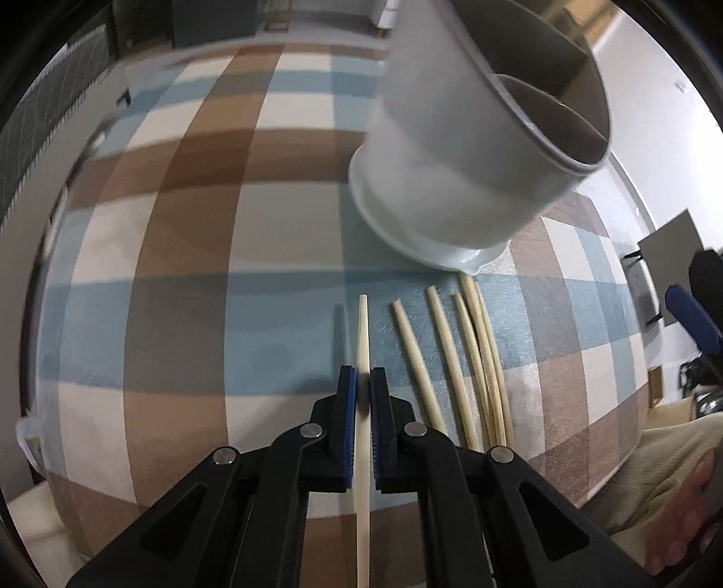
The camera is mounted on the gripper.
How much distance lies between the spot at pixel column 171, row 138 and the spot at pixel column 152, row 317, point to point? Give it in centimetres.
The distance is about 15.5 centimetres.

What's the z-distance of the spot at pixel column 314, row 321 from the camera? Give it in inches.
It's roughly 5.5 inches from the lens.

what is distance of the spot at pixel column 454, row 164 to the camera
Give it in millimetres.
Looks like 103 millimetres.

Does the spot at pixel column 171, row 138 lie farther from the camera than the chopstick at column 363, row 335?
Yes

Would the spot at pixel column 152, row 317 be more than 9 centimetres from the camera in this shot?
Yes

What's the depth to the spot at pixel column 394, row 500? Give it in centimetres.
The depth is 11.8 centimetres.

